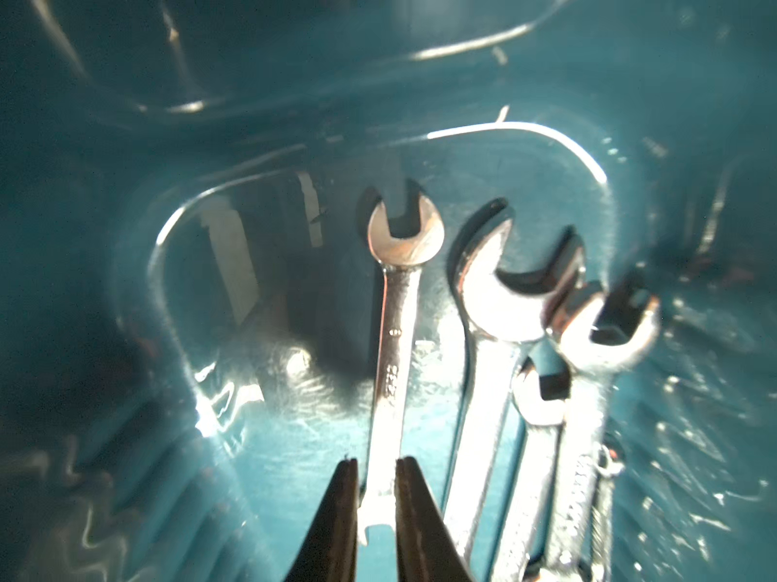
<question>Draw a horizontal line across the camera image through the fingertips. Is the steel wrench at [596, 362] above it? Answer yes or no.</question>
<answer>yes</answer>
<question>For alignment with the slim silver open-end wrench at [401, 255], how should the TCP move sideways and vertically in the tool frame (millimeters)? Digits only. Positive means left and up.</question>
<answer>(-6, 55)</answer>
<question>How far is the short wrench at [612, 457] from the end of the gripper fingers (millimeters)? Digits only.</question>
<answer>82</answer>
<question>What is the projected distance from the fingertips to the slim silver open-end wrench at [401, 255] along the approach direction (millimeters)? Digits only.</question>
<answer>21</answer>
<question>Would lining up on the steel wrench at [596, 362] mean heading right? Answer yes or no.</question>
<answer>yes</answer>
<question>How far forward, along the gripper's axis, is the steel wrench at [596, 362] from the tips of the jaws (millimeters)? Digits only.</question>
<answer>12</answer>
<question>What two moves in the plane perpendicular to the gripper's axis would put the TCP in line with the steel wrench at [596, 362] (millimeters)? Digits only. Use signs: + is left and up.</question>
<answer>(-62, 28)</answer>
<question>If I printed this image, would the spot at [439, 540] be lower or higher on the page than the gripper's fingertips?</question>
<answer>lower</answer>
